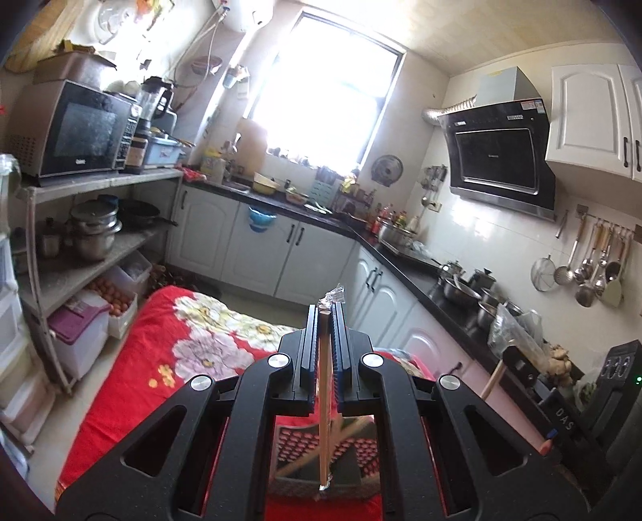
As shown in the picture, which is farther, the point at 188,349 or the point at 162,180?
the point at 162,180

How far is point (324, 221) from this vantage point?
164.8 cm

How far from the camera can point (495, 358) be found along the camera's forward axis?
1.660ft

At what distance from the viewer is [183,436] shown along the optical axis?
0.138 ft

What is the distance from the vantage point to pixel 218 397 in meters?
0.063

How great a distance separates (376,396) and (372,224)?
6.631 ft

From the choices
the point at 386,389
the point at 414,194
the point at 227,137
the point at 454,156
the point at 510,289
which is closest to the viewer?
the point at 386,389

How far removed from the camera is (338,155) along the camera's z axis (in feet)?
6.860

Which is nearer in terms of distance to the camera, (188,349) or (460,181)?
(188,349)

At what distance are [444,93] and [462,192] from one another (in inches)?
54.70

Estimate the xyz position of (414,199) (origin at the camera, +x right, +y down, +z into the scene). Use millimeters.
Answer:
(856, -510, 2103)

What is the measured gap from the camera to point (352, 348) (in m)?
0.087

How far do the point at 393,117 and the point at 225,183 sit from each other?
1.598 metres

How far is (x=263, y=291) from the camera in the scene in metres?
1.722

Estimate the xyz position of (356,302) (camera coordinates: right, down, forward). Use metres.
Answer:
(0.215, 0.279, 1.458)

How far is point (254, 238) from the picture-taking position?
156.7 cm

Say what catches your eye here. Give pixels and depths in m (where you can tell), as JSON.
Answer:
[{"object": "black perforated utensil basket", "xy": [299, 449], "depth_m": 0.256}, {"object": "red floral cloth", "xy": [161, 361], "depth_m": 0.361}, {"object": "clear wrapper", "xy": [324, 405]}, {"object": "black counter", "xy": [425, 277]}]

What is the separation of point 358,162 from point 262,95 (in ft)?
3.536
